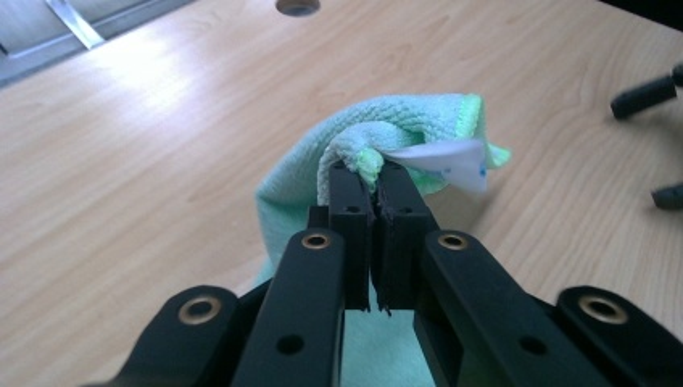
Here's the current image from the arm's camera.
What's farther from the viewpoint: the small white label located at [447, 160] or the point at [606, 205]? Comparing the point at [606, 205] and the small white label located at [447, 160], the more distant object is the point at [606, 205].
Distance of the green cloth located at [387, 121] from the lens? From where the picture was taken, the green cloth located at [387, 121] is about 136 millimetres away.
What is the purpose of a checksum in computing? A checksum is used to detect errors in stored or transmitted data.
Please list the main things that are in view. Gripper, cloth with tag, wooden table, black rod-like parts
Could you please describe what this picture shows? A black gripper is holding a pale green cloth with a white tag above a light wood-grain surface.
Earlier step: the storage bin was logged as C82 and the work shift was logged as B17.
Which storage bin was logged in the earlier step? C82
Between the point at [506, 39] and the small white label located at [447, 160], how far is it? The distance from the small white label located at [447, 160] to the point at [506, 39] is 314 millimetres.
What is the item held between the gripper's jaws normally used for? It is normally used for wiping and drying surfaces.
